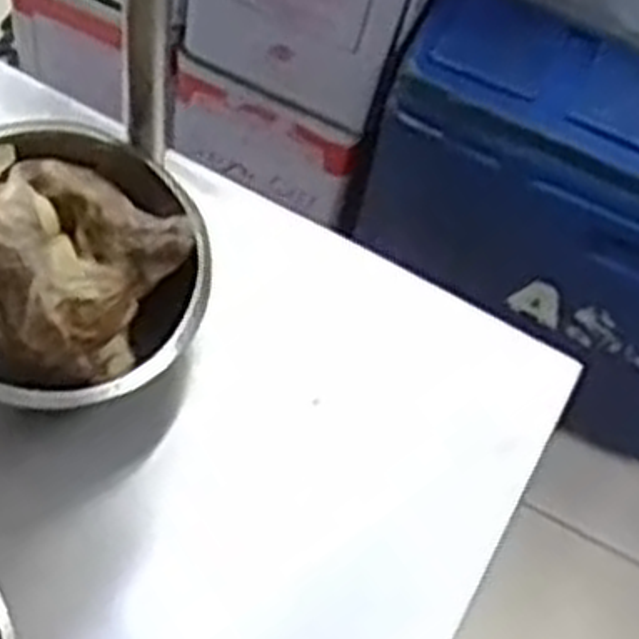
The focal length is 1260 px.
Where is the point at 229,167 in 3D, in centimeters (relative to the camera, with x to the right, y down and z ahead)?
(-11.1, -18.7, 155.0)

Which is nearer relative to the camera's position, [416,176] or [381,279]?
[381,279]

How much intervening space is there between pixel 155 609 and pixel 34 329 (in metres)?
0.167

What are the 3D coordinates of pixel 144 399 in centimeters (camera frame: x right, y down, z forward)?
(-9.9, 4.5, 70.9)

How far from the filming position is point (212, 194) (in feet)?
2.530

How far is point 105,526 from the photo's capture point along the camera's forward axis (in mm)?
694

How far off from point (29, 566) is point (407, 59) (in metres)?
0.747

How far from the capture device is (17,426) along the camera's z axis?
2.290ft

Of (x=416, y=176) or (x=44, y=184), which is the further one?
(x=416, y=176)

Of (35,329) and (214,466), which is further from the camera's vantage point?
(214,466)

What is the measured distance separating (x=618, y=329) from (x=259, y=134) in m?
0.456

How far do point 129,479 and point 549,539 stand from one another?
3.449 ft

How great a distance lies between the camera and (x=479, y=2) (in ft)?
4.174

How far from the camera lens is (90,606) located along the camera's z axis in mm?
682

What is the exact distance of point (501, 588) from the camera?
1629 millimetres

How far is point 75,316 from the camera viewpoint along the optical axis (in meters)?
0.647

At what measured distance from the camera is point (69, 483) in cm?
69.6

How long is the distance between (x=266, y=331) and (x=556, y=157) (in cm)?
61.1

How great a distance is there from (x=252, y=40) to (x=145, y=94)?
699mm

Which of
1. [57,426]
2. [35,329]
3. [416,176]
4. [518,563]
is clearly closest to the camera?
[35,329]

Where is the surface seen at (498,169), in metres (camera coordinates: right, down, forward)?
(0.179, -0.153, 1.298)

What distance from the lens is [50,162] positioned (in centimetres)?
66.9

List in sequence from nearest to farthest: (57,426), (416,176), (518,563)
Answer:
(57,426) → (416,176) → (518,563)
